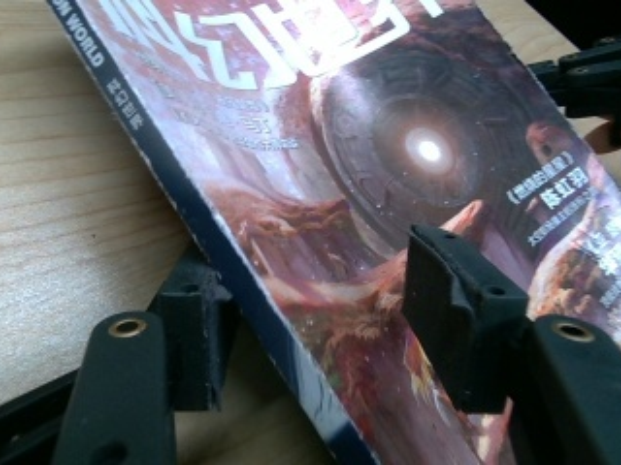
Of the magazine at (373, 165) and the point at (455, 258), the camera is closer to the point at (455, 258).
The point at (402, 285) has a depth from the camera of 106 mm.
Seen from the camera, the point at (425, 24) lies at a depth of 173 mm.
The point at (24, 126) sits 107 mm from the camera.
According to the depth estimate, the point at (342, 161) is 125 mm from the camera.
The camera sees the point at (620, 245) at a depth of 161 mm.
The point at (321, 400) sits 84 mm from the camera.
